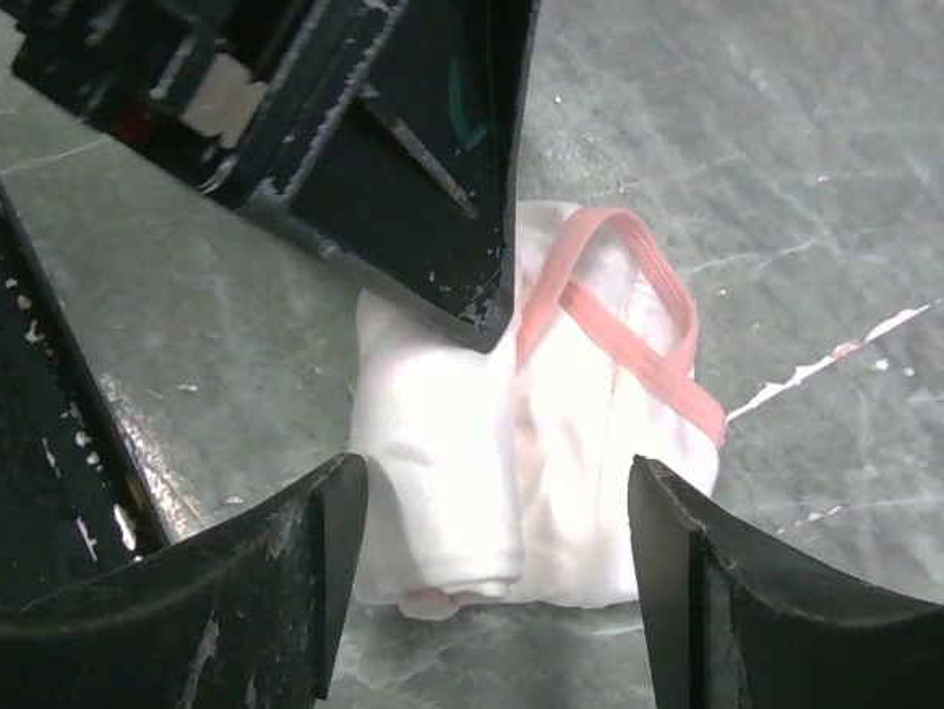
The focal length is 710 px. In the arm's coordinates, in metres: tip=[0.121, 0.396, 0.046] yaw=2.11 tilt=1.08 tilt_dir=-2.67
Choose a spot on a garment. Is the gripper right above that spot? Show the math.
Garment: at (500, 433)
Where the gripper would land: (497, 475)
Offset right in the image ≈ 0.000 m
Offset up in the image ≈ 0.010 m
Image right, in the arm's axes = (cos(yaw), sin(yaw)) = (cos(2.11), sin(2.11)) = (-0.513, 0.858)
Image up, in the arm's axes = (-sin(yaw), cos(yaw)) = (-0.858, -0.513)
Move = offset right * image right + offset up * image up = 0.000 * (-0.513, 0.858) + 0.010 * (-0.858, -0.513) = (-0.009, -0.005) m
New position = tip + move = (0.121, 0.396) + (-0.009, -0.005) = (0.112, 0.391) m
Distance to move = sqrt((-0.009)^2 + (-0.005)^2) = 0.010 m
Lined up (within 0.02 m)? 0.010 < 0.02, so yes
